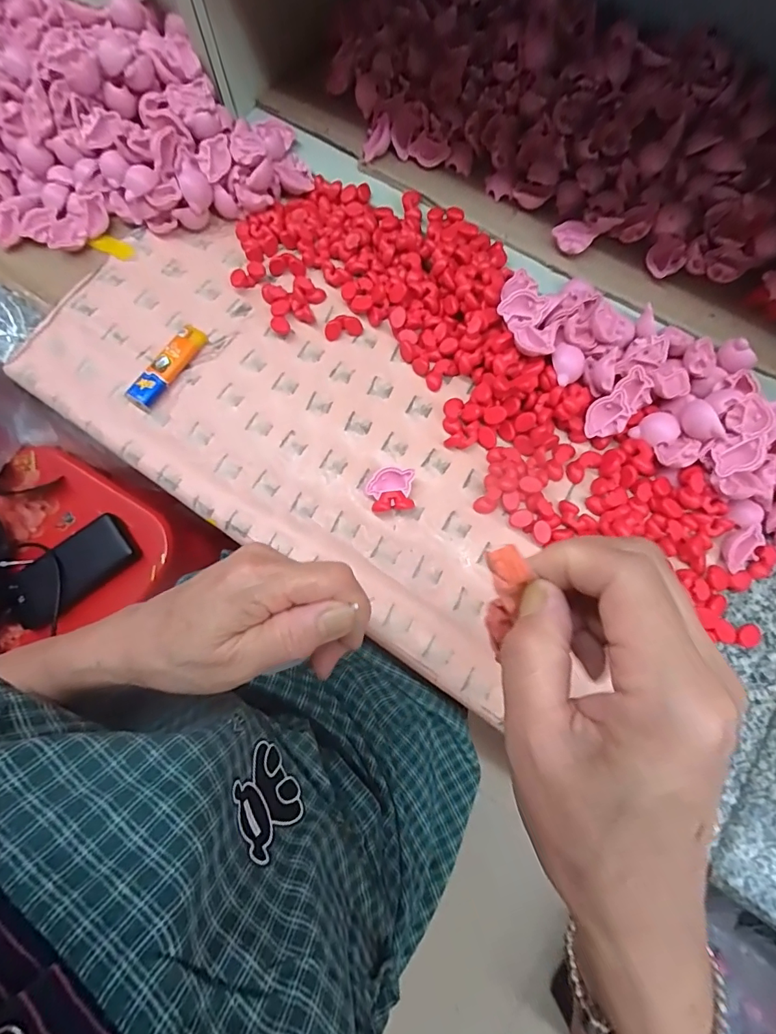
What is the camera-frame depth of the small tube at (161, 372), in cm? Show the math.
Edges: (200, 330), (134, 403)
Real span parallel to the image plane: about 8.0 cm
Span in the image = sqrt((200 - 134)^2 + (403 - 330)^2) = 98 px
Focal length: about 450 px
Distance = focal length * real span / span in the image = 450 * 8.0 / 98 = 36.7 cm
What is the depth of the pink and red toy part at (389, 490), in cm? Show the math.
Edges: (364, 490), (411, 490)
Real span parallel to the image plane: about 3.5 cm
Span in the image = 411 - 364 = 47 px
Distance = focal length * real span / span in the image = 450 * 3.5 / 47 = 33.5 cm
